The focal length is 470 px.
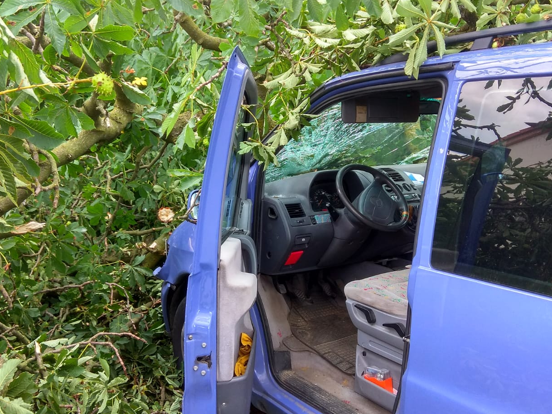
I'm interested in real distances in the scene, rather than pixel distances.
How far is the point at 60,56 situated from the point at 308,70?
115 cm

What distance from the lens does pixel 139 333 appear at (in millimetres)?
2956

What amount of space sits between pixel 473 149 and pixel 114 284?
2377mm

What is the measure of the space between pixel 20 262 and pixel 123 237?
821 millimetres

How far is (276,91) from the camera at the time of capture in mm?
2541

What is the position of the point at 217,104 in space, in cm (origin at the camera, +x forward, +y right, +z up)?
(186, -23, 40)

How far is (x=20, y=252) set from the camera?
2593 mm

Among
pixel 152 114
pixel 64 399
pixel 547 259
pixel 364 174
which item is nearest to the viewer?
pixel 547 259

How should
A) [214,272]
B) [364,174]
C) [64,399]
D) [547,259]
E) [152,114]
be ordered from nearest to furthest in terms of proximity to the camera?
[547,259], [214,272], [64,399], [152,114], [364,174]

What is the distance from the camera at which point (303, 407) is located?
2.22 metres

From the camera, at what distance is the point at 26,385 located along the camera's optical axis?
1.51 metres

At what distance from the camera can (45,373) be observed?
2.11 m

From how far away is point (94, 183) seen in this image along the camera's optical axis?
3.49m

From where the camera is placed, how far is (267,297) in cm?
295

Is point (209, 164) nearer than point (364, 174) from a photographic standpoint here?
Yes

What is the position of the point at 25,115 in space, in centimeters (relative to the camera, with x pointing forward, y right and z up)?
(166, -91, 33)

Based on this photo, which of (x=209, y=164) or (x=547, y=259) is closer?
(x=547, y=259)

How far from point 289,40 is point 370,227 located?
1.25 meters

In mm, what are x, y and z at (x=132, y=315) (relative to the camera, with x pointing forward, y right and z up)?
(2977, -938, -704)

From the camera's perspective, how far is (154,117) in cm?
276

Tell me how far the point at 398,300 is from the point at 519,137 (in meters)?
0.99

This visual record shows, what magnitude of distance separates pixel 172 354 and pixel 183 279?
23.7 inches

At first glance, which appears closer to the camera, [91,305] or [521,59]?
[521,59]
